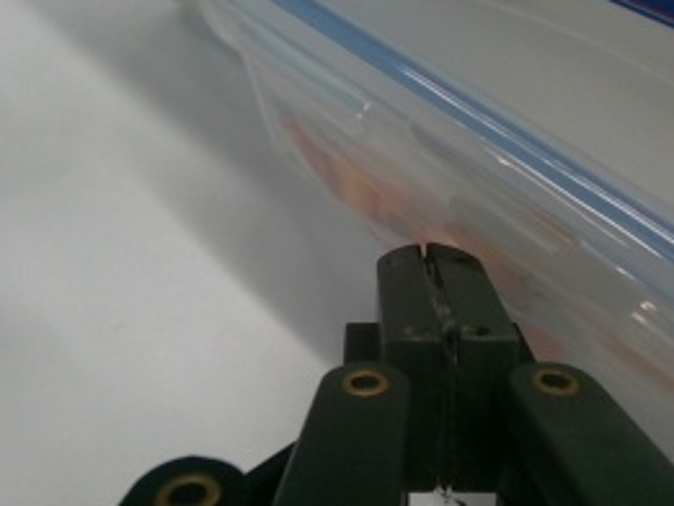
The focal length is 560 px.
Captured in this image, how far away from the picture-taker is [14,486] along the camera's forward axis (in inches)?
5.80

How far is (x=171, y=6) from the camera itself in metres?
0.257

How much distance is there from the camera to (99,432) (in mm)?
153

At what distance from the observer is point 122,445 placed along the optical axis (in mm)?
150

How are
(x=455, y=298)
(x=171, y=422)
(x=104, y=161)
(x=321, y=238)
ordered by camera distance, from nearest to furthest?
(x=455, y=298) → (x=171, y=422) → (x=321, y=238) → (x=104, y=161)

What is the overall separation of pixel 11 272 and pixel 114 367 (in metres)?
0.053

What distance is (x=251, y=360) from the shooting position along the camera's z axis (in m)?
0.159

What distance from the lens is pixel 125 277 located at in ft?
0.589

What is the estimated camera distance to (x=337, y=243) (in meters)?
0.178

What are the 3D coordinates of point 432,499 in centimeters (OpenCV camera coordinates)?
(2.3, 5.9, 13.2)

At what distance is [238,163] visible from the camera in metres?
0.200

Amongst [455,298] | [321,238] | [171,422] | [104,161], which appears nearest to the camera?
[455,298]

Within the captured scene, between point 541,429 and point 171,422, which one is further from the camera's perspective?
point 171,422

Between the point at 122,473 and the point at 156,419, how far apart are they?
15 mm

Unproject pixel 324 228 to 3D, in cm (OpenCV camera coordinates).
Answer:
(-0.4, -0.8, 18.2)

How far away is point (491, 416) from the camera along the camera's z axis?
0.076 metres

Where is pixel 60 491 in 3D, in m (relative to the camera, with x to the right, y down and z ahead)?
(-0.070, 0.060, 0.145)

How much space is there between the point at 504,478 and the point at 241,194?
5.51 inches

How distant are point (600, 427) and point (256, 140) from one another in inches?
6.59

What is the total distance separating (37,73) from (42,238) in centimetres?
8.9

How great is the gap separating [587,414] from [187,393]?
0.386 feet

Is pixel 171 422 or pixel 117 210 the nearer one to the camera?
pixel 171 422

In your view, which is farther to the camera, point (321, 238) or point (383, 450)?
point (321, 238)
